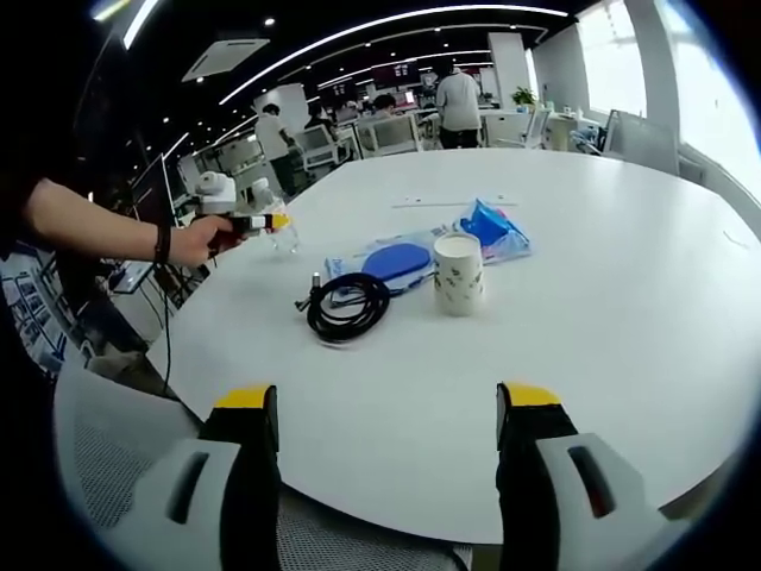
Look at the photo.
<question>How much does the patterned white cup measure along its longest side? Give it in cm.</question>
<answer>9.9</answer>
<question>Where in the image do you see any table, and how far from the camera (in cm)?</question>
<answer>(595, 309), 23.2 cm</answer>
